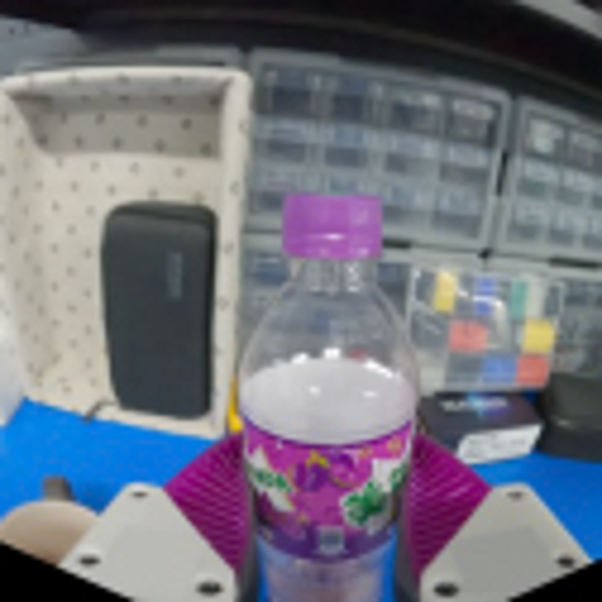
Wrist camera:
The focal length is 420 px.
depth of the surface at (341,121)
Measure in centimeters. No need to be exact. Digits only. 39
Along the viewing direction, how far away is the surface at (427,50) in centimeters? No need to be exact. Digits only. 49
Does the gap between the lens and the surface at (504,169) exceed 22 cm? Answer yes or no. yes
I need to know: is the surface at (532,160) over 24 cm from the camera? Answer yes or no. yes
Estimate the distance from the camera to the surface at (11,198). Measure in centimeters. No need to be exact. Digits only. 33
